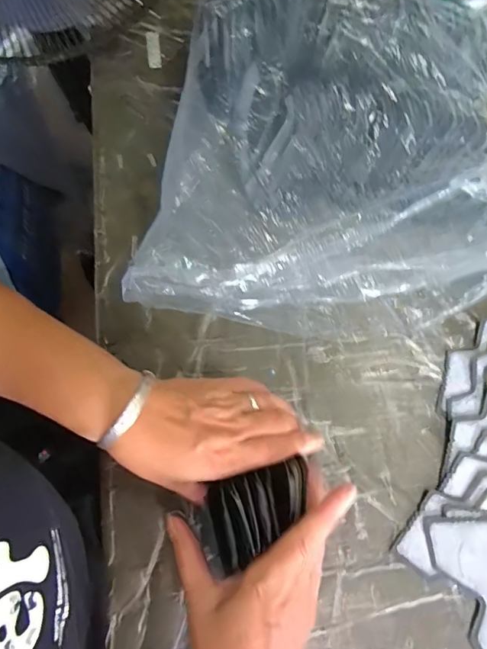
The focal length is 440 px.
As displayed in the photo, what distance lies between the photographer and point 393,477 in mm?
405

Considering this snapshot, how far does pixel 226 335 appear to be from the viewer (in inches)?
17.08

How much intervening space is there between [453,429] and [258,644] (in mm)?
252

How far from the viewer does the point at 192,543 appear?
12.67 inches

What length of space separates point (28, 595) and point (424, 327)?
0.39 metres

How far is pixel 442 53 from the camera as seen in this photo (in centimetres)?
44.9

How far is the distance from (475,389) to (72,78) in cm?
74.8

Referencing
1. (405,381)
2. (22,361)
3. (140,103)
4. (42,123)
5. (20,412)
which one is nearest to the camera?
(22,361)

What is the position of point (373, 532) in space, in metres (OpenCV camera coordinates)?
(0.113, 0.180, 0.391)

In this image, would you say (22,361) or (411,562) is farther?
(411,562)

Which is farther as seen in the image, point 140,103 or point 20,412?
point 140,103

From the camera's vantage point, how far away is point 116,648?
34.9 centimetres

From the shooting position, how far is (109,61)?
52.8 cm

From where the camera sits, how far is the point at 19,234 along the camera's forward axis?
1.04m

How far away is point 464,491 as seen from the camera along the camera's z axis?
39.7cm

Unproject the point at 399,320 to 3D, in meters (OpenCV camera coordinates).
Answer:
(0.156, -0.004, 0.444)

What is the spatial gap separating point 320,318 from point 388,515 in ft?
0.61

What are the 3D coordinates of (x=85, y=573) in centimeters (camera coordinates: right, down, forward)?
(-10.7, 16.8, 30.8)

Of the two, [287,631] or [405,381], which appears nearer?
[287,631]

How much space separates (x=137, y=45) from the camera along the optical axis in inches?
20.98

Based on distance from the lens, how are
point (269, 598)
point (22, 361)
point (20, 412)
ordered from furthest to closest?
point (20, 412) > point (22, 361) > point (269, 598)

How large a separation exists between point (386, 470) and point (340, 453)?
1.72 inches

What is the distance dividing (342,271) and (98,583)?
0.34m
